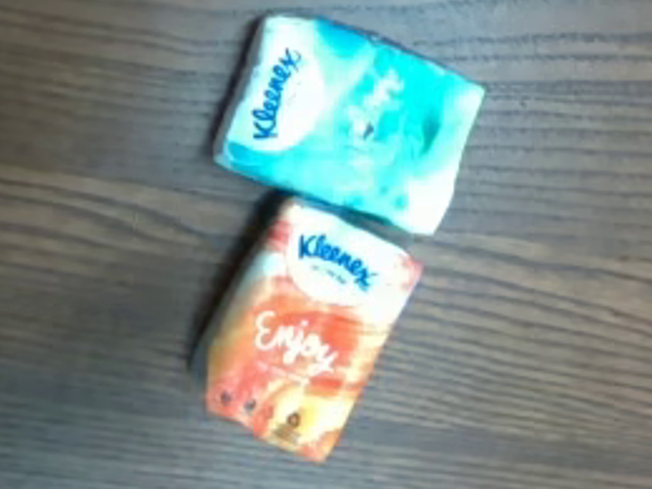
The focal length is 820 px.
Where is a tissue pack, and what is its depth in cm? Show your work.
Pixel: (347, 129)
Endpoints: (239, 82), (460, 157)
Apparent size = sqrt((460 - 239)^2 + (157 - 82)^2) = 233 px
Actual size ≈ 7.4 cm
Depth = focal length * actual size / apparent size = 820 * 7.4 / 233 = 26.0 cm
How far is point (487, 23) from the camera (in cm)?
28.9
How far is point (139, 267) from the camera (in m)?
0.281
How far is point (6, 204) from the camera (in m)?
0.273
